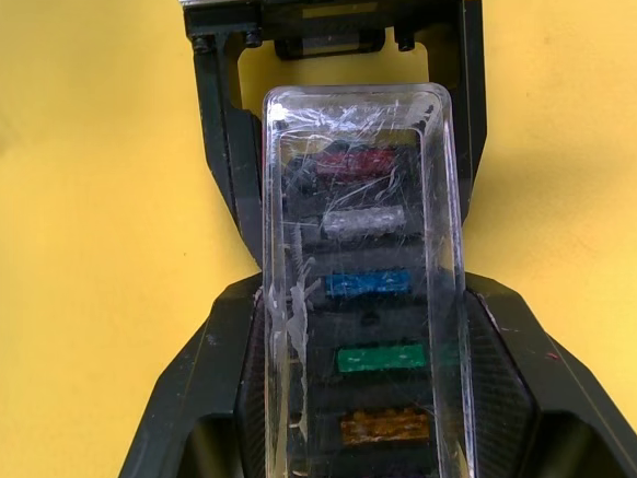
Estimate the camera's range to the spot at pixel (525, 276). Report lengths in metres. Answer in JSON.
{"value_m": 0.132}
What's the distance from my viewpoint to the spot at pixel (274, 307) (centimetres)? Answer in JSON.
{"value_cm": 9.1}
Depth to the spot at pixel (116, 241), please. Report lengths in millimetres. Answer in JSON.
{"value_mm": 135}
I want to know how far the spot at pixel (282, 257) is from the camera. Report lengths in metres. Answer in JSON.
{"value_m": 0.093}
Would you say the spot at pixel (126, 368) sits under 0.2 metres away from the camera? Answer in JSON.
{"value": true}
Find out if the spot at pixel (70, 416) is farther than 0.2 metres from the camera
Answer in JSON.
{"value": false}
